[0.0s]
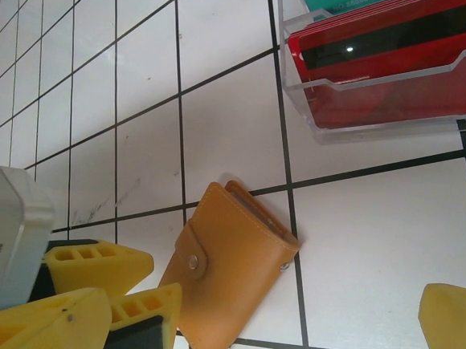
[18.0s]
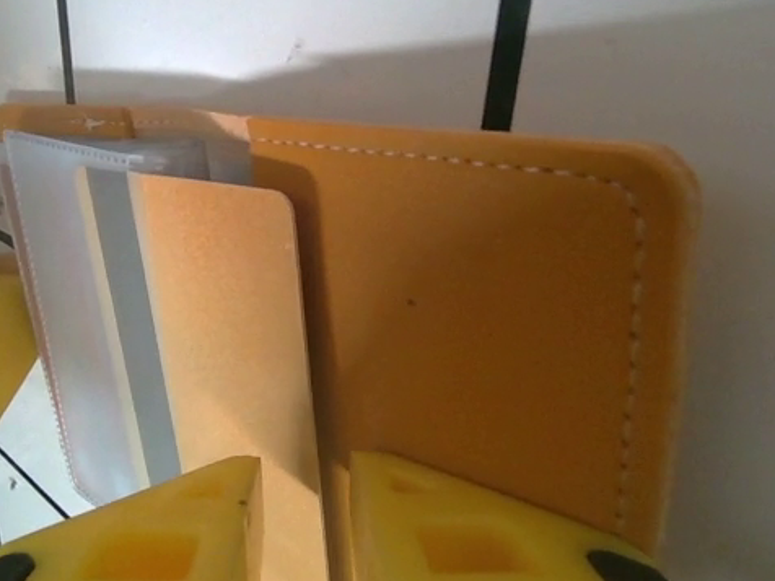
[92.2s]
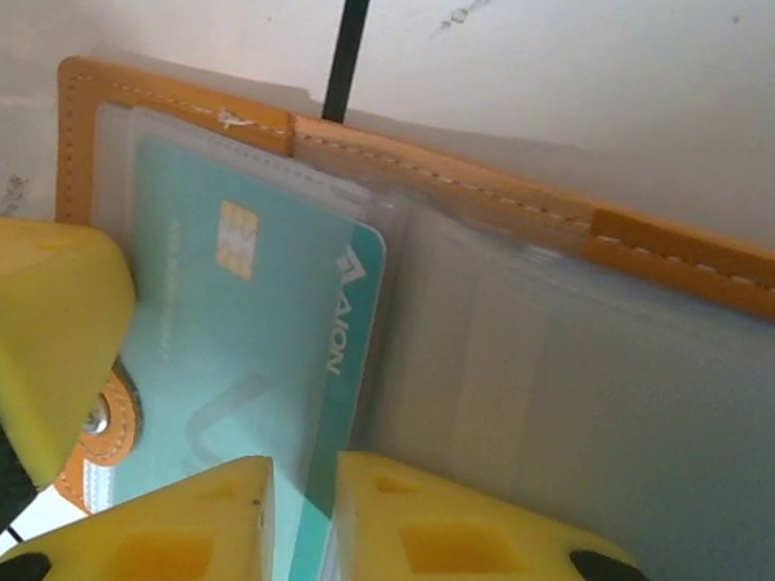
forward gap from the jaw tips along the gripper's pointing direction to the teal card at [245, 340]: 1.9 cm
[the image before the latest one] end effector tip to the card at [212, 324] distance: 2.8 cm
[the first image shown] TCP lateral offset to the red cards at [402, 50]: Right: 6.2 cm
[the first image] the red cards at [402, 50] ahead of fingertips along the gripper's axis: 8.4 cm
